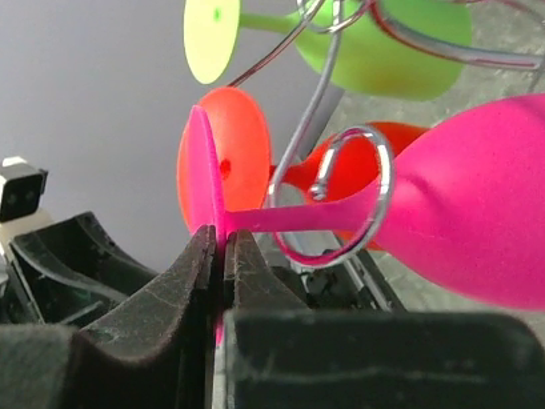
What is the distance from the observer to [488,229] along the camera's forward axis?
0.167m

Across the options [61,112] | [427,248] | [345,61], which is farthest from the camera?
[61,112]

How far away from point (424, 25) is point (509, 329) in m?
0.320

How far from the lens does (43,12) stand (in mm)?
584

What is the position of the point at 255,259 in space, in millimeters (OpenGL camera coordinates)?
(-4, -12, -115)

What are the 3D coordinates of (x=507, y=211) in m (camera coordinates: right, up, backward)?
(0.072, -0.002, -0.165)

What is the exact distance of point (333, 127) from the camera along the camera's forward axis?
29.99 inches

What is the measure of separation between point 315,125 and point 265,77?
4.62 inches

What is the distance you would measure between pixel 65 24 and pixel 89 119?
0.436 feet

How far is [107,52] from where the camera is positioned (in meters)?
0.638

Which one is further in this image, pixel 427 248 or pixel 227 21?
pixel 227 21

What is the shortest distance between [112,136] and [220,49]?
0.473 metres

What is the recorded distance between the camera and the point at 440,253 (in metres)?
0.175

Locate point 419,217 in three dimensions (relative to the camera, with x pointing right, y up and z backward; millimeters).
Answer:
(47, -4, -173)

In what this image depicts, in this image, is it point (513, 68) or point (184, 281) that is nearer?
point (184, 281)

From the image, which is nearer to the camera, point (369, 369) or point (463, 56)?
point (369, 369)

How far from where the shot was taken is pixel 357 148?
29.4 cm

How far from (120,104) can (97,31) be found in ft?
0.344

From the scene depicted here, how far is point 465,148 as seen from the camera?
172mm

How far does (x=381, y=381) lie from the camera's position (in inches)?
1.29

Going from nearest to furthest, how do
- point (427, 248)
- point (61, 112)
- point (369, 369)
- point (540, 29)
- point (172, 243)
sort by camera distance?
point (369, 369), point (427, 248), point (540, 29), point (61, 112), point (172, 243)

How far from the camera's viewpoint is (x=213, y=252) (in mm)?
124

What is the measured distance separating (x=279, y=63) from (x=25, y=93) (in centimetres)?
33.7
